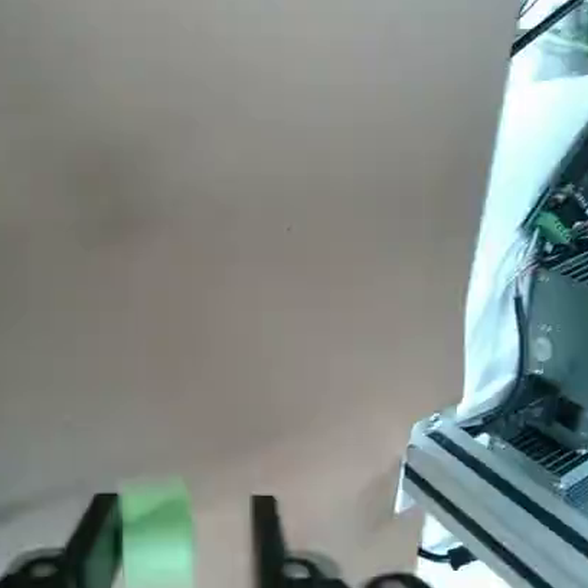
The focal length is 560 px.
Q1. I need to point straight at the green cube near (154, 533). How much left/right, how much up/down? Report lengths in cm.
A1. 0.9 to the left / 0.3 down

